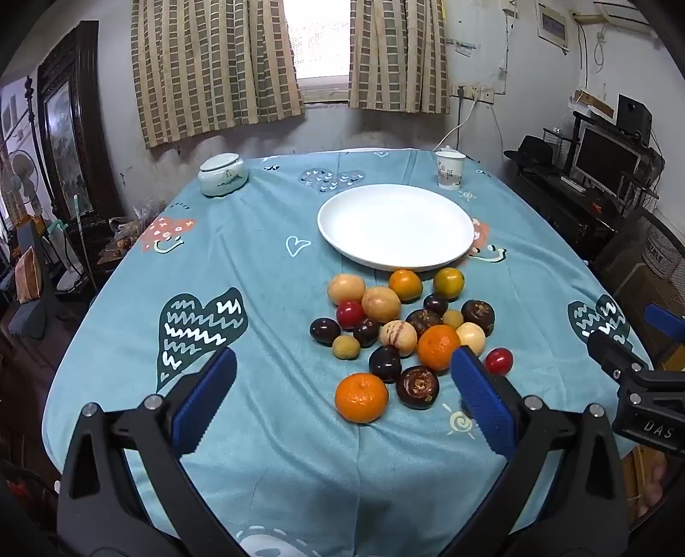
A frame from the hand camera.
(1) Less than 30 centimetres from the camera: is that where the empty white plate is? (Y/N)
Solution: N
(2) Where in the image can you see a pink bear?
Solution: not in this picture
(3) Check whether the camera can see a lidded ceramic jar. (Y/N)
Solution: Y
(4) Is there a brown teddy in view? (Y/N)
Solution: N
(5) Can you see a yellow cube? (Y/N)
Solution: N
